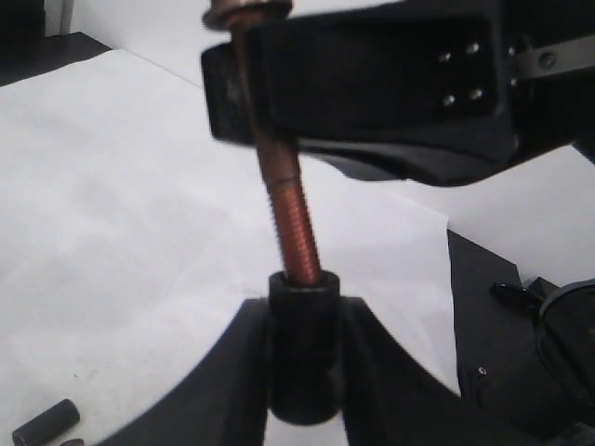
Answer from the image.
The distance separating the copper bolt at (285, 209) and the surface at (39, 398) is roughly 28.2cm.
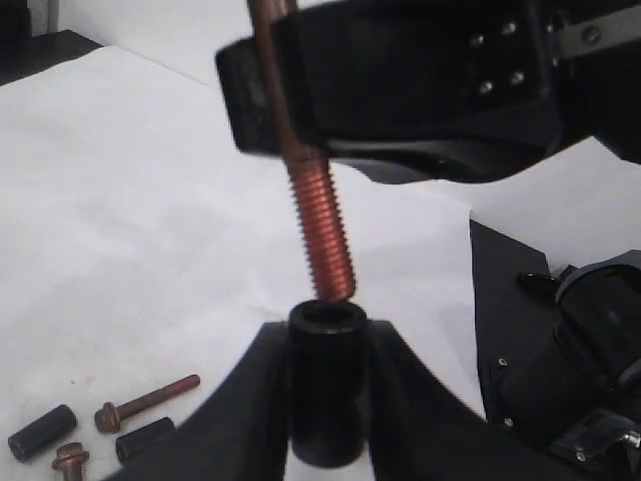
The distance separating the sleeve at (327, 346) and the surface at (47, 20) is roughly 78.4cm.
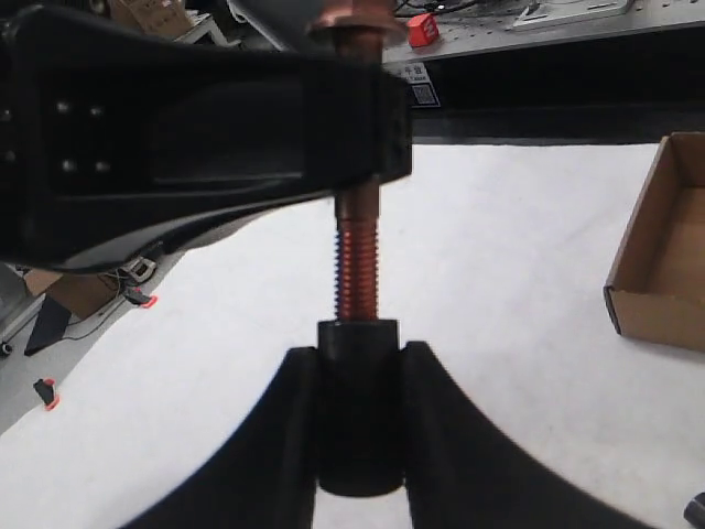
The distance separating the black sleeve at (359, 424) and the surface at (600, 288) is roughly 34.5cm.
